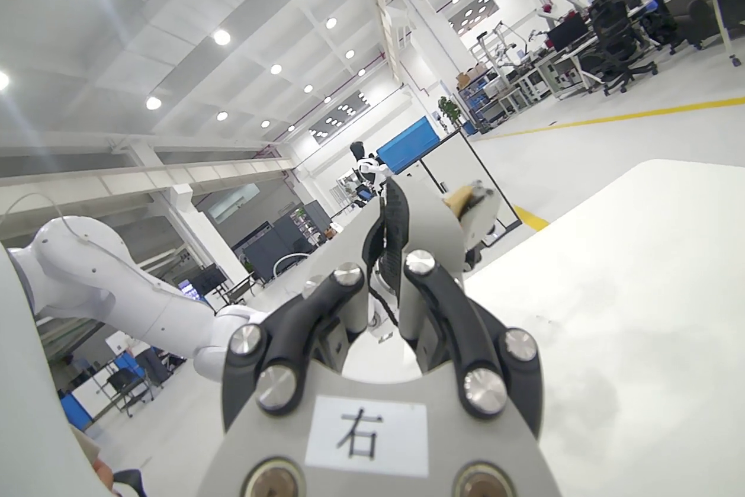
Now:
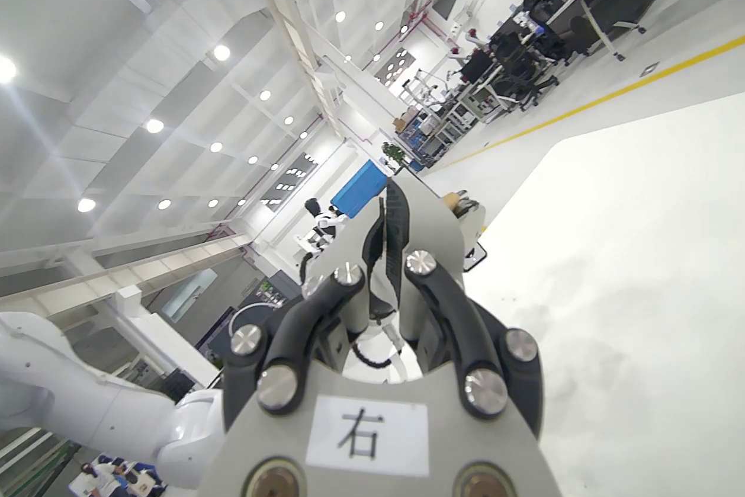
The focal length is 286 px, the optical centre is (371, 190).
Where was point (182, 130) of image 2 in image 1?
[246, 46]
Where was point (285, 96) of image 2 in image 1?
[351, 28]
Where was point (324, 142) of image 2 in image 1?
[380, 83]
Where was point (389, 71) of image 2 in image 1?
[466, 17]
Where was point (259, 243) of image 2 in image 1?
[301, 171]
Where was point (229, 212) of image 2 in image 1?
[278, 136]
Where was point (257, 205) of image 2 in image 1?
[305, 134]
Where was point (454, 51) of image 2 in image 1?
[546, 8]
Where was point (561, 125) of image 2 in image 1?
[645, 123]
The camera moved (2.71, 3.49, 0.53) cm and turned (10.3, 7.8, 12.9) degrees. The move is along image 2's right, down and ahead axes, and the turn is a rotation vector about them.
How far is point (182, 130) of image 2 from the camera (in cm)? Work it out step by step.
In image 1: (246, 46)
Lens distortion: small
With the camera's turn undone = (246, 46) rotated by (-10.3, -7.8, -12.9) degrees = (182, 132)
Parallax in y = 132 - 130 = 2 px, too small to triangulate
Depth ≈ 396.7 cm
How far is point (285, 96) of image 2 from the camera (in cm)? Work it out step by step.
In image 1: (351, 28)
Lens distortion: small
With the camera's turn undone = (351, 28) rotated by (-10.3, -7.8, -12.9) degrees = (286, 99)
Parallax in y = 99 - 96 = 3 px, too small to triangulate
Depth ≈ 550.9 cm
